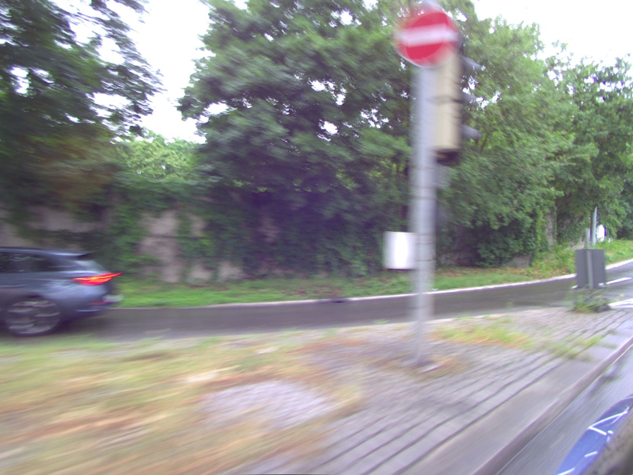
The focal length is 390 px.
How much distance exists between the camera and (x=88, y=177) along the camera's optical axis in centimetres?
1154

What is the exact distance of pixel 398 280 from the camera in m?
13.1

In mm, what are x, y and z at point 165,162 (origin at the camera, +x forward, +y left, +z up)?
(48495, 19122, 9103)

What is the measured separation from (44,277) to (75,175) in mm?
6296

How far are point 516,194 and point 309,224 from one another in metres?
9.07

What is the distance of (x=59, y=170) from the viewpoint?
12139 millimetres

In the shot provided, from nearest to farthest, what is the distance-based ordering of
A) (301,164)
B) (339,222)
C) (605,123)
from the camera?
1. (301,164)
2. (339,222)
3. (605,123)

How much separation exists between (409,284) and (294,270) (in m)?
3.73

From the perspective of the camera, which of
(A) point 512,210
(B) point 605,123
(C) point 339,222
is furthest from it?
(B) point 605,123

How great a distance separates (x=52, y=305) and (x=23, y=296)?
62cm

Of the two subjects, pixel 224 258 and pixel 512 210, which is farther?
pixel 512 210

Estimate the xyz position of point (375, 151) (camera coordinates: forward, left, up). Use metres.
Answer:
(10.24, -1.50, 2.14)

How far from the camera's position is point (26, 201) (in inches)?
495

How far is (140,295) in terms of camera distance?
32.3ft

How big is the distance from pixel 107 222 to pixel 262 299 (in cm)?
579

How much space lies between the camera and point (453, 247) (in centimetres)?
1982

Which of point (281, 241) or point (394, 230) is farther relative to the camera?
point (281, 241)

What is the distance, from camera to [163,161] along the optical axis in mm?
49013

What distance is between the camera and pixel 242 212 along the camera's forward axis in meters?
12.6

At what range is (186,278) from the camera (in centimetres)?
1141

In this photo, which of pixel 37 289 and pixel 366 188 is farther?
pixel 366 188

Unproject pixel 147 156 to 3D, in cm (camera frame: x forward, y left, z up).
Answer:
(4909, 2187, 1007)

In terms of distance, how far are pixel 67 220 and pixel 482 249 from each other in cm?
1689
